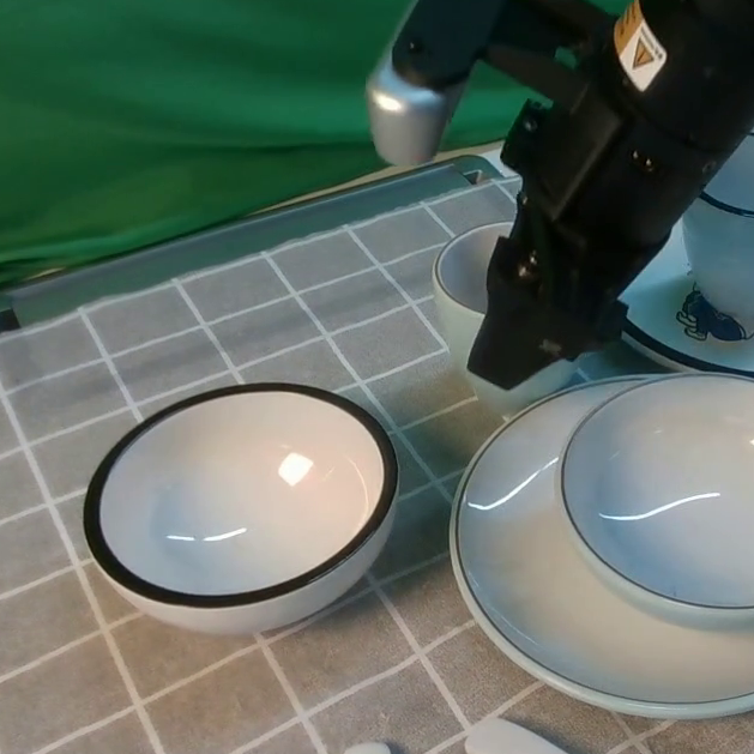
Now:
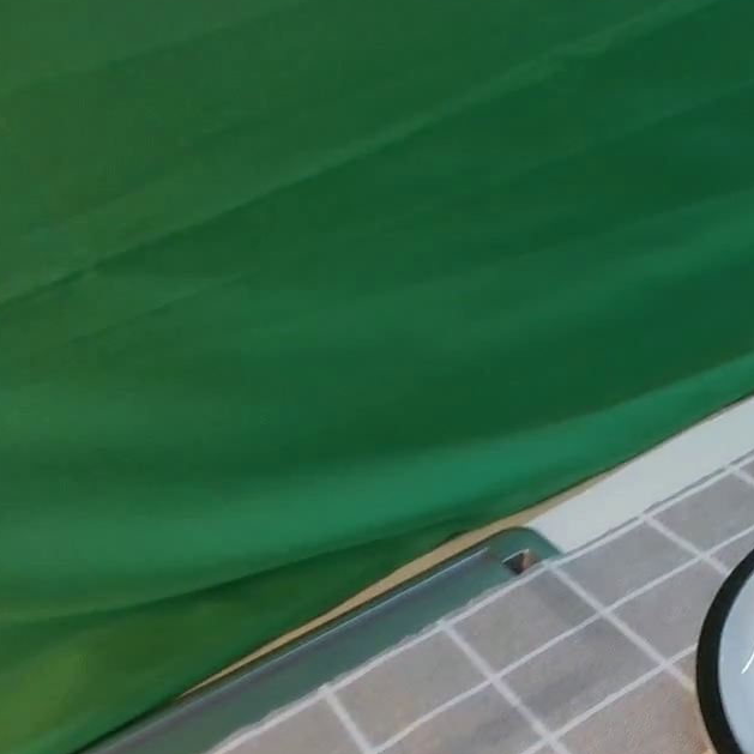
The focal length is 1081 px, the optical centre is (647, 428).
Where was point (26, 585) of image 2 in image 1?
[166, 119]
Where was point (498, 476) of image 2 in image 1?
[466, 116]
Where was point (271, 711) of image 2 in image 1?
[310, 234]
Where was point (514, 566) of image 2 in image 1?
[471, 179]
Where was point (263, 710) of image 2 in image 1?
[305, 233]
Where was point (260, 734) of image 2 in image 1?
[305, 245]
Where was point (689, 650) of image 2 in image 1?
hidden
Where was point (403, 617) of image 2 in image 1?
[395, 196]
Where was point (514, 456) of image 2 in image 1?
[479, 104]
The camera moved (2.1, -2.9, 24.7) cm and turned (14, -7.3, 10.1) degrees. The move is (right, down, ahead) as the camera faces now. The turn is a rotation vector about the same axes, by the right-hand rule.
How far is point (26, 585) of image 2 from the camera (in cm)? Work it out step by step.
In image 1: (166, 119)
Lens distortion: small
With the camera's turn undone = (166, 119) rotated by (-14, 7.3, -10.1) degrees = (314, 468)
Parallax in x = 314 − 26 = 288 px
Pixels from centre = 314 − 647 = -333 px
Depth = (focal length × move right − pixels from centre × move ahead) ÷ parallax = (1081 × 2.1 − (-333) × 24.7) ÷ 288 = (2270.1 − (-8225.1)) ÷ 288 = 10495.2 ÷ 288 = 36.4 cm
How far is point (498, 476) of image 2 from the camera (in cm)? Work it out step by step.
In image 1: (466, 116)
Lens distortion: small
With the camera's turn undone = (466, 116) rotated by (-14, 7.3, -10.1) degrees = (583, 412)
Parallax in x = 583 − 498 = 85 px
Pixels from centre = 583 − 647 = -64 px
Depth = (focal length × move right − pixels from centre × move ahead) ÷ parallax = (1081 × 2.1 − (-64) × 24.7) ÷ 85 = (2270.1 − (-1580.8)) ÷ 85 = 3850.9 ÷ 85 = 45.3 cm
